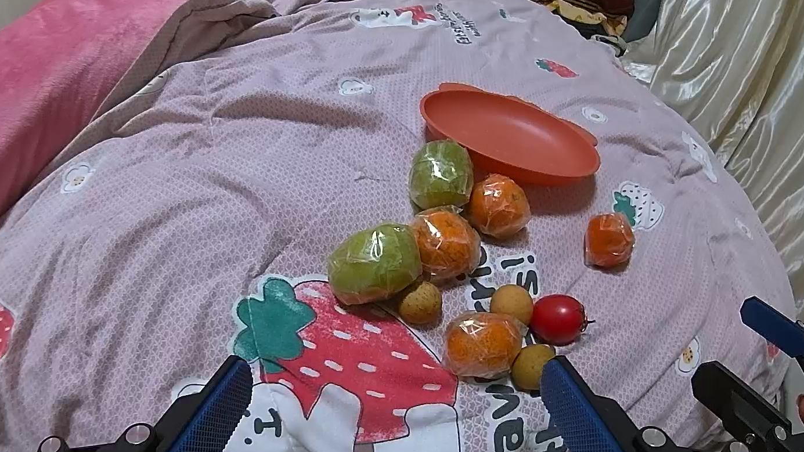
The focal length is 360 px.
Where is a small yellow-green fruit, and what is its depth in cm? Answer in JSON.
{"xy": [528, 365], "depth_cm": 17.0}
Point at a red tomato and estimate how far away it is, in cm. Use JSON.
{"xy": [557, 321], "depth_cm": 18.6}
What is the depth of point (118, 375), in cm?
14.2
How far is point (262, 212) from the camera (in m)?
0.203
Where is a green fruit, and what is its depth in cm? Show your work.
Pixel: (380, 261)
Edges: (329, 280), (417, 250)
Span in pixels = √((417 − 329)² + (280 − 250)²) = 93 px
Physical span ≈ 4.8 cm
Distance = focal length × physical span ÷ span in pixels = 360 × 4.8 ÷ 93 = 18.6 cm
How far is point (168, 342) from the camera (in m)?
0.158
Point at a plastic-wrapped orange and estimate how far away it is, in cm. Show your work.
Pixel: (499, 208)
Edges: (480, 182), (514, 233)
Span in pixels = √((514 − 480)² + (233 − 182)²) = 61 px
Physical span ≈ 4.0 cm
Distance = focal length × physical span ÷ span in pixels = 360 × 4.0 ÷ 61 = 23.6 cm
